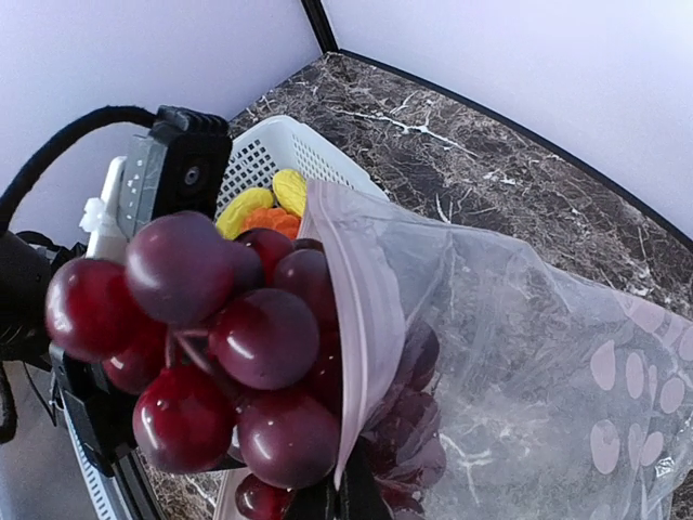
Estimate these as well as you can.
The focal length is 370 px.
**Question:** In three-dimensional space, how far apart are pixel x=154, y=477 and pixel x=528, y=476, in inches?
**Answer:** 17.0 inches.

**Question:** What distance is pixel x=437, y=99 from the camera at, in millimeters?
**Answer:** 555 millimeters.

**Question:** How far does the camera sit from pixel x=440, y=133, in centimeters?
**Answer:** 51.6 centimeters.

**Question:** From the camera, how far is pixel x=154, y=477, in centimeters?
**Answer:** 38.3 centimeters.

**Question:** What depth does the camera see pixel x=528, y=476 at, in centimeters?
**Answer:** 25.9 centimeters.

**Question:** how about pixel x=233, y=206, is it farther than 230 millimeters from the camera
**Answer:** Yes.

